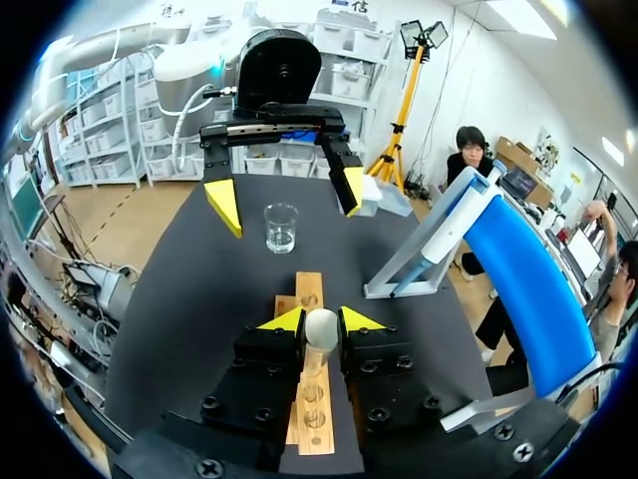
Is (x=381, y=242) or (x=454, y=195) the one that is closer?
(x=454, y=195)

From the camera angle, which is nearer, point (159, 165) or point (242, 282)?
point (242, 282)

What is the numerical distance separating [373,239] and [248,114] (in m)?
0.408

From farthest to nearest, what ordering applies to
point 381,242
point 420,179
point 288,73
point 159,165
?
point 420,179 > point 159,165 > point 381,242 > point 288,73

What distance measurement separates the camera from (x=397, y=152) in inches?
81.55

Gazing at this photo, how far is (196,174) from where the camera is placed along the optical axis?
5.832 ft

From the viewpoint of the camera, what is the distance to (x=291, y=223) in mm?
374

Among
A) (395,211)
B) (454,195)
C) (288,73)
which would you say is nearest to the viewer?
(288,73)

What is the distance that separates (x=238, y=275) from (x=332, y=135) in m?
0.302

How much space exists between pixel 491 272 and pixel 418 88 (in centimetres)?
242.5

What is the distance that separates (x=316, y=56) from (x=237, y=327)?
36.2 centimetres

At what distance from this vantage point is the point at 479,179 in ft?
0.550

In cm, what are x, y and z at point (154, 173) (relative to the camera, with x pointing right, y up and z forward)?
(-184.6, 66.2, 167.9)

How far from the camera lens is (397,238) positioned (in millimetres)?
516

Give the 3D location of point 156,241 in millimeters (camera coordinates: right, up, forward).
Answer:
(-1313, -64, 1273)

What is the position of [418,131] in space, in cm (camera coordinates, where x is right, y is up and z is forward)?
(111.9, 120.6, 208.8)

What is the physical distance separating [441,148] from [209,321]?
2870 millimetres

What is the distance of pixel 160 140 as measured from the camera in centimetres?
148.4

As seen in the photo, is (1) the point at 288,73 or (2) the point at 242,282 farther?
(2) the point at 242,282

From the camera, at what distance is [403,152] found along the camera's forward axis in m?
2.284

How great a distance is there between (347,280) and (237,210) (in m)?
0.308

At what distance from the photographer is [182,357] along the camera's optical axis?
0.229m

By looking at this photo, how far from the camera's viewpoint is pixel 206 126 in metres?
0.140
